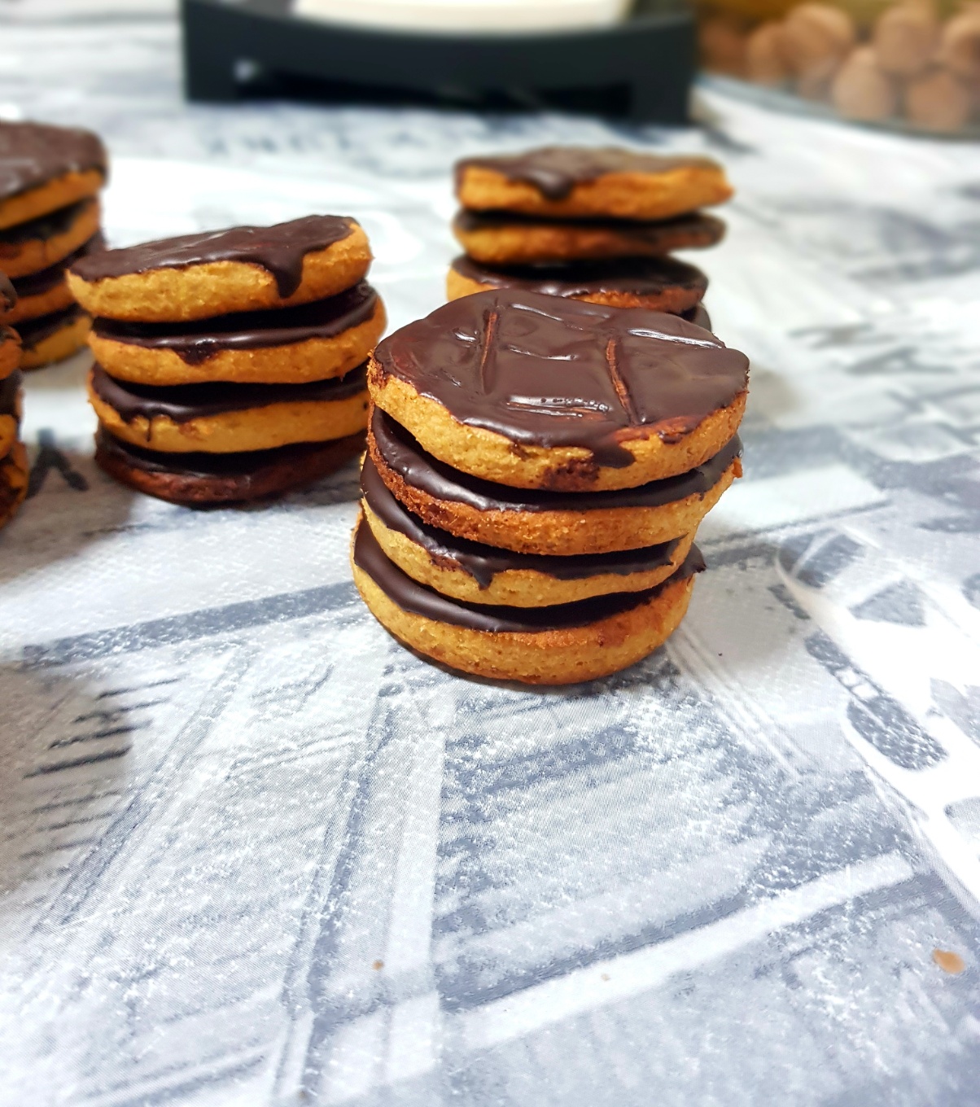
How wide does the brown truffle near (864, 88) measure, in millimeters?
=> Approximately 23 millimeters.
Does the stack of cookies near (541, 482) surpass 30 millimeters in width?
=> yes
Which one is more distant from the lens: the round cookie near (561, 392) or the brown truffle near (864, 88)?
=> The brown truffle sits farther back.
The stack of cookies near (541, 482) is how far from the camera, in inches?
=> It's roughly 8.9 inches from the lens.
